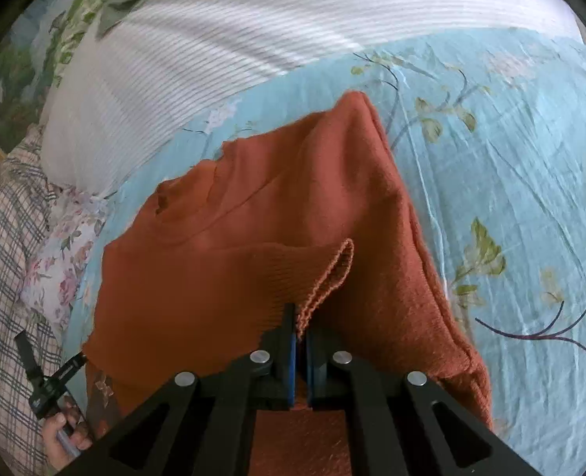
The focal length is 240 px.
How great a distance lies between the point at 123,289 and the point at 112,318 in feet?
0.127

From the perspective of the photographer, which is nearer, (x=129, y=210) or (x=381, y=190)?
(x=381, y=190)

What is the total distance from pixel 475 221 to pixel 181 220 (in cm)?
25.7

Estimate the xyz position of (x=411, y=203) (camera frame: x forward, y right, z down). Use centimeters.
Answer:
(12.6, 6.8, -2.0)

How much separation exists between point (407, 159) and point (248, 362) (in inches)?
5.91

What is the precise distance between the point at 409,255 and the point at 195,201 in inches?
8.68

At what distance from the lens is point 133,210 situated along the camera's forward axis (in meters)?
0.372

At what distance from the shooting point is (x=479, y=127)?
0.116m

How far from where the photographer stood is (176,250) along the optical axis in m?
0.219

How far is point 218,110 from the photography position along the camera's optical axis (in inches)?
13.13

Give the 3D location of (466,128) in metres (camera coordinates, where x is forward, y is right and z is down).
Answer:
(0.122, 0.119, -0.077)

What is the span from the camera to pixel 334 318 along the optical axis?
0.107m

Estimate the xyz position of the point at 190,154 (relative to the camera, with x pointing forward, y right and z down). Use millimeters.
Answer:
(324, -153, -126)

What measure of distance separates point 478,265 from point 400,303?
0.160ft

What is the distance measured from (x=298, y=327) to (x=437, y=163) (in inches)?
5.09

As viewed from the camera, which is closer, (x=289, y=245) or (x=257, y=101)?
(x=289, y=245)

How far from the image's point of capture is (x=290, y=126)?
0.211 m

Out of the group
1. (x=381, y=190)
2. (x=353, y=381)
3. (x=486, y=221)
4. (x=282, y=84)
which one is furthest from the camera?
(x=282, y=84)

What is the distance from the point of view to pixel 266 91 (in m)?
0.298

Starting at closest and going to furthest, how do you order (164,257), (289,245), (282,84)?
(289,245) < (164,257) < (282,84)

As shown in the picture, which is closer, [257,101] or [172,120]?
[257,101]

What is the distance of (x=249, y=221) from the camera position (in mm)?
195

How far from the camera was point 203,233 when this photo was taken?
0.216 m
